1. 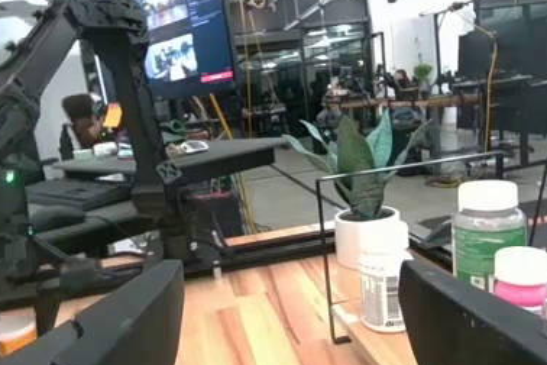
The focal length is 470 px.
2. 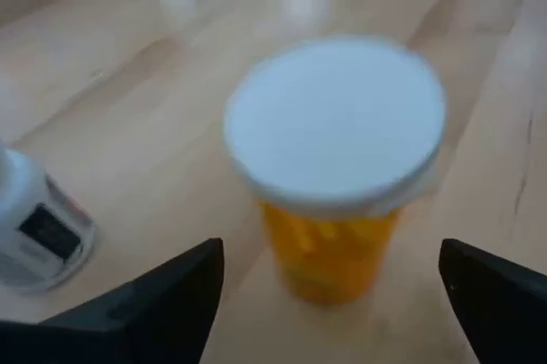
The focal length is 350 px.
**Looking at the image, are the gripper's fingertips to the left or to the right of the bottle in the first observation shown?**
left

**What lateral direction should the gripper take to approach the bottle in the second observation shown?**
left

